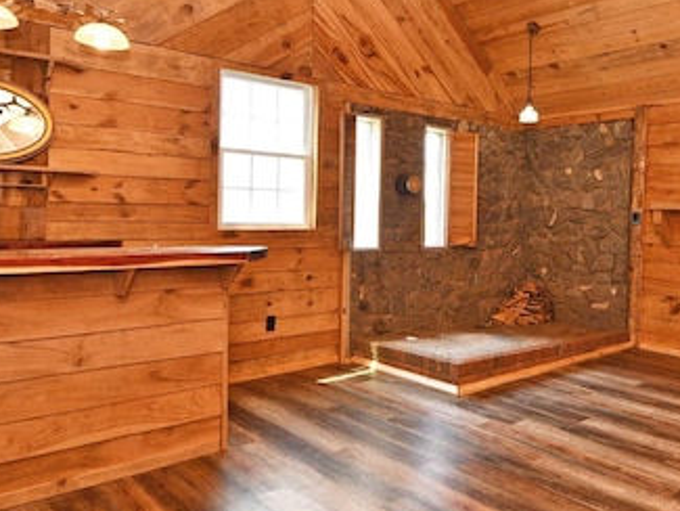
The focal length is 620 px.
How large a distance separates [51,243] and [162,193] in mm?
751

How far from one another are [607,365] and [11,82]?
456cm

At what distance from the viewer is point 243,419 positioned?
3.82 m

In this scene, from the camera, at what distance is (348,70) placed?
4.97 metres

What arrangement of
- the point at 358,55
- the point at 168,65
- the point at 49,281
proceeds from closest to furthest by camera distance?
the point at 49,281 → the point at 168,65 → the point at 358,55

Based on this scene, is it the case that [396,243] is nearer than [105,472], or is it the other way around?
[105,472]

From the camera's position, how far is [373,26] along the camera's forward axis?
5011mm

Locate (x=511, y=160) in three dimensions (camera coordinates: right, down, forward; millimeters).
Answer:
(1809, -999, 6228)

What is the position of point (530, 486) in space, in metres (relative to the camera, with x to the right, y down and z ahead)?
(0.88, 1.05, 2.75)

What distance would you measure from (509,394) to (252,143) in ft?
8.48

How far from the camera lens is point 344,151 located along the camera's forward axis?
4938 mm

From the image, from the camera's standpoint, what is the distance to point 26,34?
3.83 metres

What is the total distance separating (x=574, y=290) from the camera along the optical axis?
5911 mm

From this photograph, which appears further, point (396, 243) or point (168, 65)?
point (396, 243)

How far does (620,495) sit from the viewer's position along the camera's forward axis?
103 inches

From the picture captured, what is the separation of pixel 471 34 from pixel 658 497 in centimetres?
428

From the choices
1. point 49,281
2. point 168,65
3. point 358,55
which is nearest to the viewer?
point 49,281

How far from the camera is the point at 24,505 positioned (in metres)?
2.84

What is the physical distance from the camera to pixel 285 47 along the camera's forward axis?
4655mm

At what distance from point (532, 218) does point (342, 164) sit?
2.46 meters

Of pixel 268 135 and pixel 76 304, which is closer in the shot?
pixel 76 304

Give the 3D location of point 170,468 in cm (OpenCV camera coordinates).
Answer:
(-78, 102, 318)

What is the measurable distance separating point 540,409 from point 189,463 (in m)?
2.08
